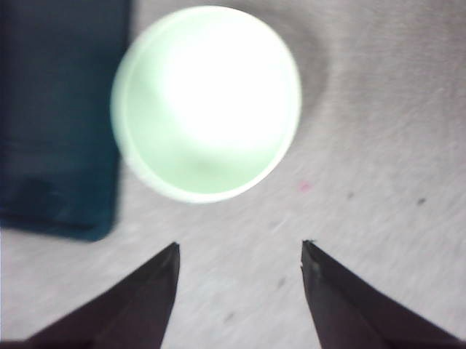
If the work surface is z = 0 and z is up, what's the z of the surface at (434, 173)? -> 0.0 centimeters
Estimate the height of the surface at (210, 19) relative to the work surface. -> 2.0 centimeters
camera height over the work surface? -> 27.6 centimeters
